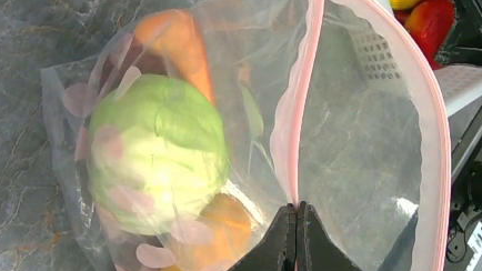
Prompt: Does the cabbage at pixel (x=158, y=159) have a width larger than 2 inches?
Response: Yep.

